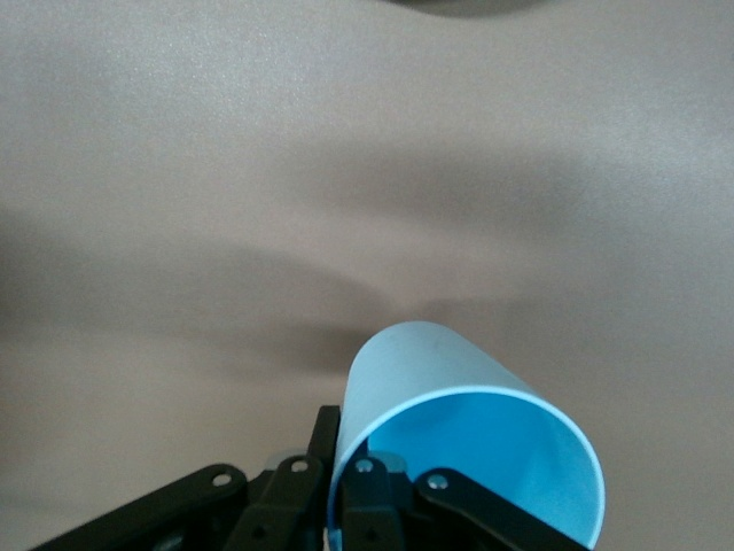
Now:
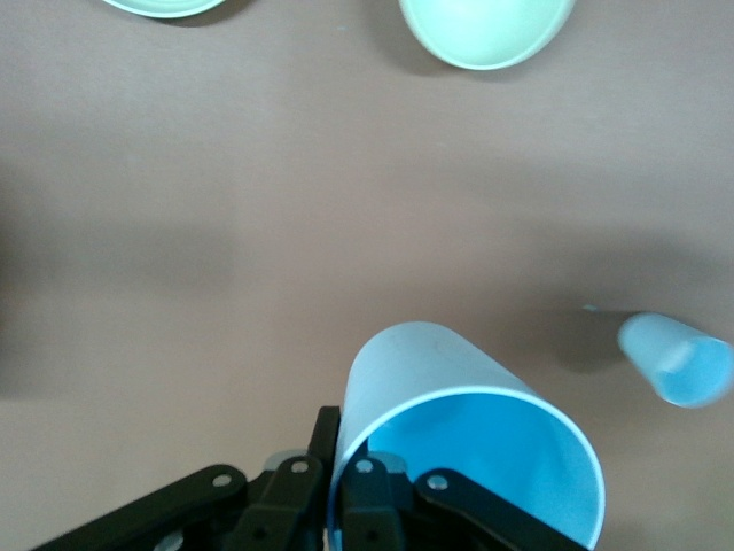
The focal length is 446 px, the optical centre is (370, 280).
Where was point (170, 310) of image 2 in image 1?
hidden
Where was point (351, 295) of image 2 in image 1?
hidden
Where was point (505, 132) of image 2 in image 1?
out of view
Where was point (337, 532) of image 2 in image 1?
on the gripper
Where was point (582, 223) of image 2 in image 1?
out of view
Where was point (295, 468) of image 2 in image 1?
on the gripper
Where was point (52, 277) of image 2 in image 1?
[97, 424]
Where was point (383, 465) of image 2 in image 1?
on the gripper
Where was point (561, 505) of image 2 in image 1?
moved
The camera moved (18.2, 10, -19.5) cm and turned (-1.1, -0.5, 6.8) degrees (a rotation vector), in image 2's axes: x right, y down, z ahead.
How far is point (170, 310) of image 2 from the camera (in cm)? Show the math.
Match in image 1: hidden, so can't triangulate
Estimated depth ≈ 47.2 cm
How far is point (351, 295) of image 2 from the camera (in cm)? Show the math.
Match in image 1: hidden, so can't triangulate
Estimated depth ≈ 47.7 cm
